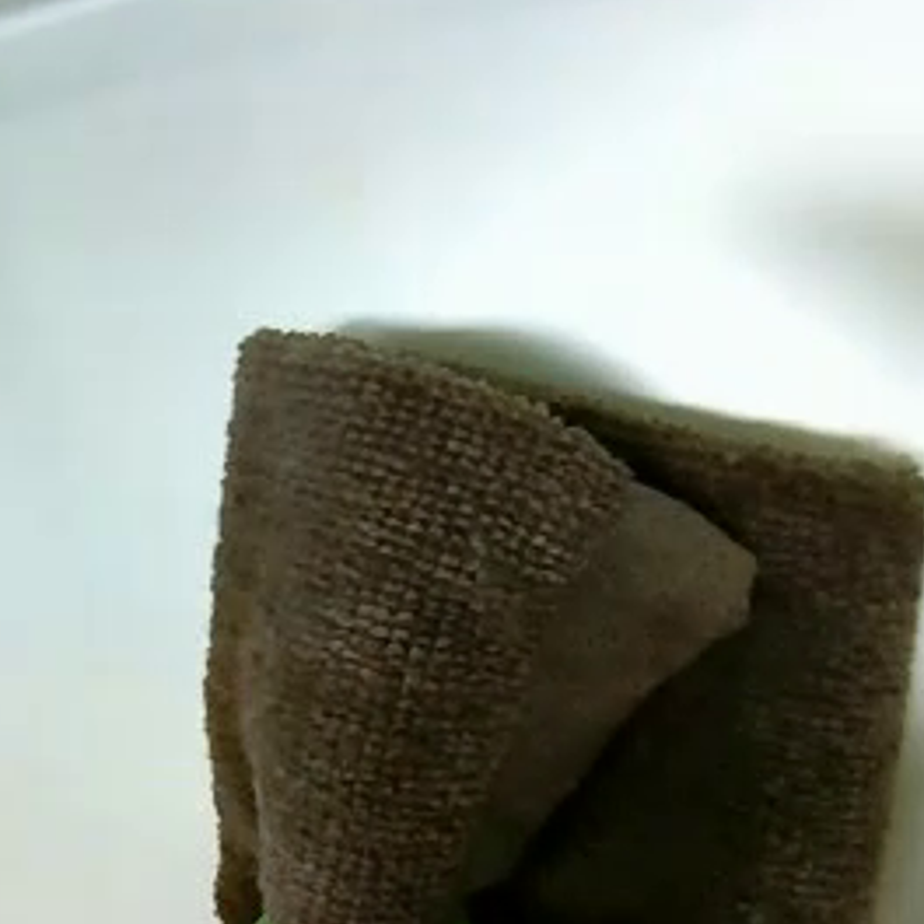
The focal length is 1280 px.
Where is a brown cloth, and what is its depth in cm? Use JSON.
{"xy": [491, 677], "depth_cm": 11.5}
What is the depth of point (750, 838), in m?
0.13
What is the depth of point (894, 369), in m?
0.13
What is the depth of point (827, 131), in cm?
12.8
